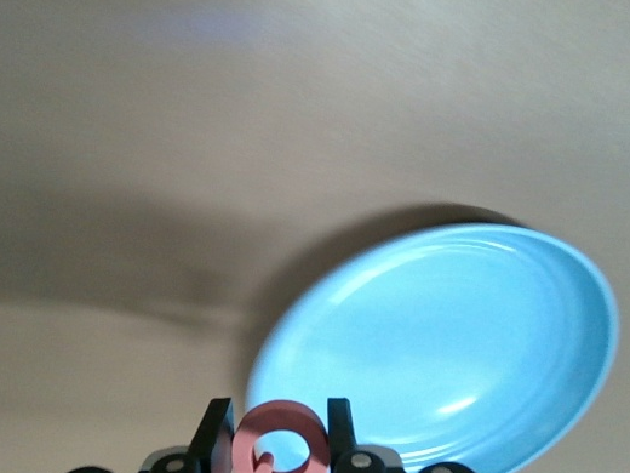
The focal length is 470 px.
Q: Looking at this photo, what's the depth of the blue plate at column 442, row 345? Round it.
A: 25 centimeters
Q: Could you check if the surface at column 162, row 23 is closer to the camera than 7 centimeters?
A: no
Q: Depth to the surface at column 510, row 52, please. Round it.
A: 19 centimeters
